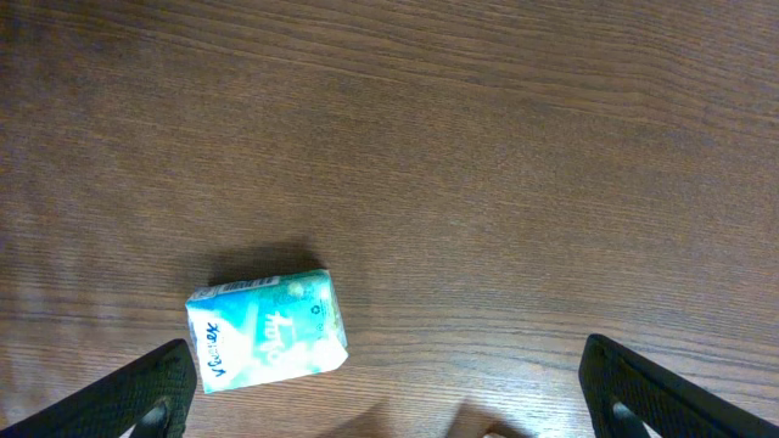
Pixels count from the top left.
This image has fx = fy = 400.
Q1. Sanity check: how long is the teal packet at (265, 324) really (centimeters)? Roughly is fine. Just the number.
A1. 8

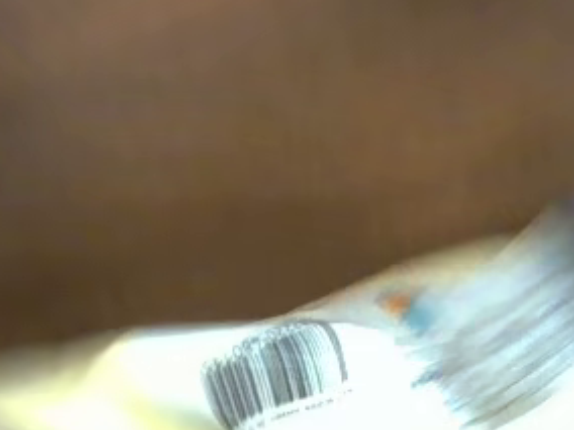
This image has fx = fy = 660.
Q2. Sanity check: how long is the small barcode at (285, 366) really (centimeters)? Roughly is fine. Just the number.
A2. 6

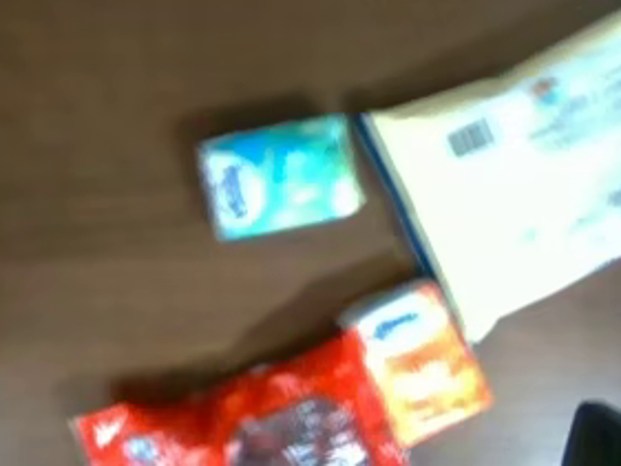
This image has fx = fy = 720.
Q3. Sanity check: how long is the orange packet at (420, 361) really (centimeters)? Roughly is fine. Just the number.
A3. 8

